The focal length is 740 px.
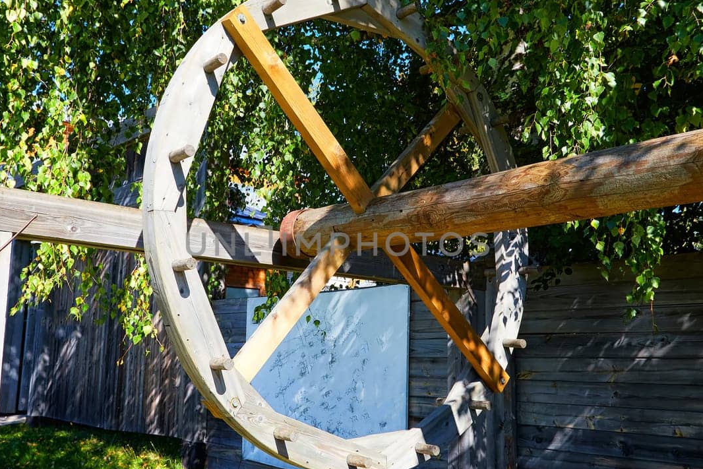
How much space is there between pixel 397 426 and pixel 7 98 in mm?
3520

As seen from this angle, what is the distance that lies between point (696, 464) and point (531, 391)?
1060 millimetres

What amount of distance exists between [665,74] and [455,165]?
230cm

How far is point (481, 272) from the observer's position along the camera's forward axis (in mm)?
4925

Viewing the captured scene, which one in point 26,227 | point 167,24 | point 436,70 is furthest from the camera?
point 167,24

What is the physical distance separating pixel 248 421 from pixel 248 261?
1.08 m

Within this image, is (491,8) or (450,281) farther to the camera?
(450,281)

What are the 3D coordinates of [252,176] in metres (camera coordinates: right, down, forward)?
(-0.60, -0.35, 4.52)

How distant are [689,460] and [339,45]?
10.9 feet

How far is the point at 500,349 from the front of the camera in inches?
166

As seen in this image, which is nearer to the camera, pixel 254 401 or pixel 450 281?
pixel 254 401

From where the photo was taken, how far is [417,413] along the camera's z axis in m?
5.57

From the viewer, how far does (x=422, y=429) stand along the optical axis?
383 cm

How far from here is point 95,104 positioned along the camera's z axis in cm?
455

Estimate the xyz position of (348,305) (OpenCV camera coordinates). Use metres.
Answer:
(-0.03, 0.59, 6.14)

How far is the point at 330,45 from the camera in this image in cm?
508

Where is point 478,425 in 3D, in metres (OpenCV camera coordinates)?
(0.79, 1.18, 4.62)

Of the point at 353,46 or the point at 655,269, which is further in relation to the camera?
the point at 353,46

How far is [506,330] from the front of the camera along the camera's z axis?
424 centimetres

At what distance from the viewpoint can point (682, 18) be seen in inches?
119

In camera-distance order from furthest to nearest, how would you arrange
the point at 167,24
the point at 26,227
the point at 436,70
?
the point at 167,24 → the point at 436,70 → the point at 26,227

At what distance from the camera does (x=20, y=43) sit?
13.1 feet

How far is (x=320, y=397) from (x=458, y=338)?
8.49ft
